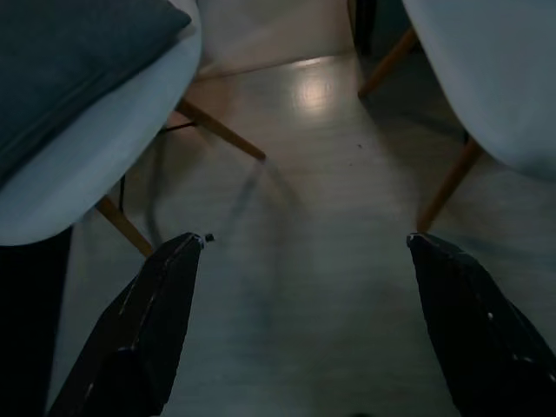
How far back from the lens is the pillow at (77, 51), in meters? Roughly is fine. Close to 0.40 meters.
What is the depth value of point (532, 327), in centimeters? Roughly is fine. It's roughly 7 centimeters from the lens.
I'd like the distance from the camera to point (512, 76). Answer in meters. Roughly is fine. 0.38 meters or so.
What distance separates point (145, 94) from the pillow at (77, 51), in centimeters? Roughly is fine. About 9 centimeters, straight-line.
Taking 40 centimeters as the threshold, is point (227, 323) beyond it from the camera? yes
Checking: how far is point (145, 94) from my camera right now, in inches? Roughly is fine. About 18 inches.
